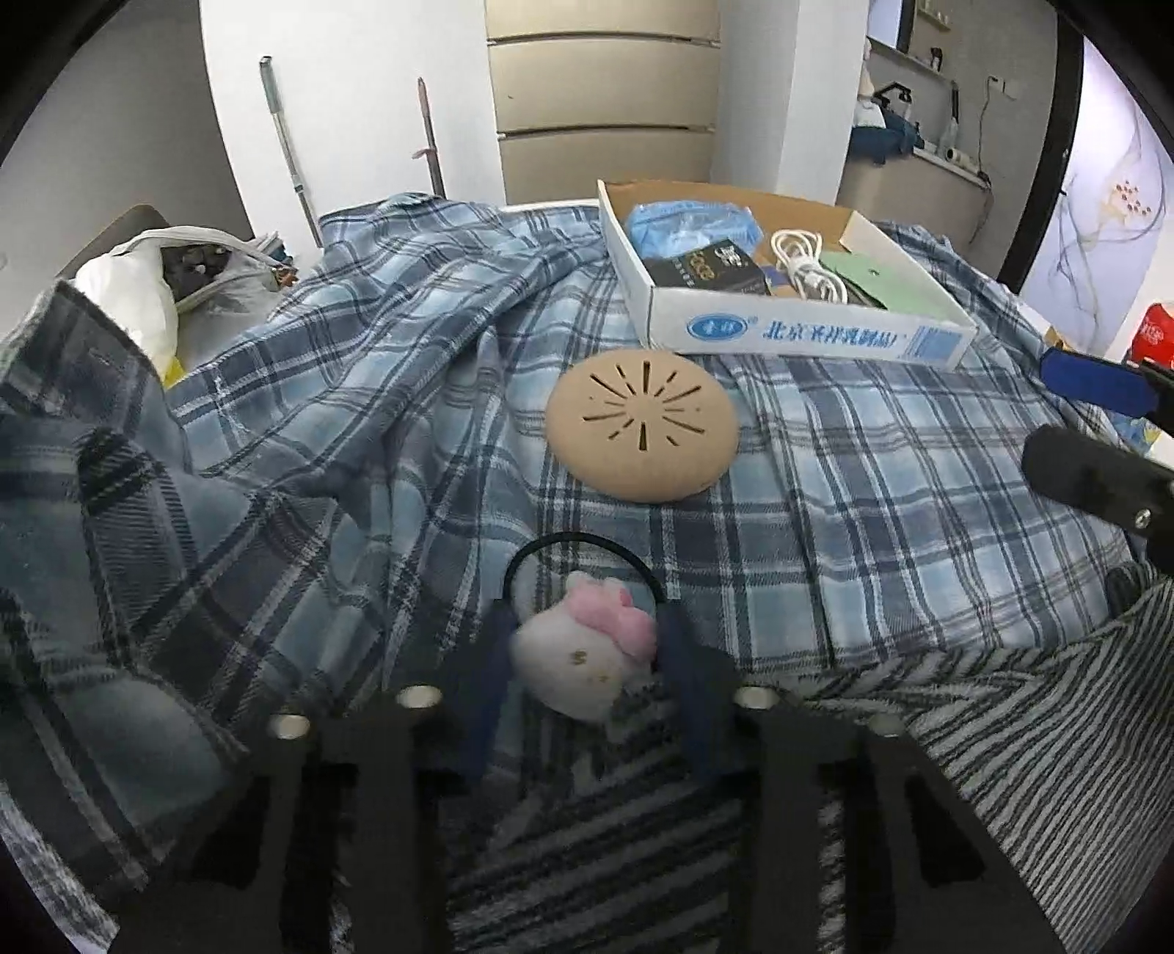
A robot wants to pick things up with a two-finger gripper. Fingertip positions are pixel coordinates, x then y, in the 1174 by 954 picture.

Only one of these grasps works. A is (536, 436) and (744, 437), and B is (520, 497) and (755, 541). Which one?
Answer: A

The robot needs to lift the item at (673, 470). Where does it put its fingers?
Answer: [[542, 414], [745, 440]]

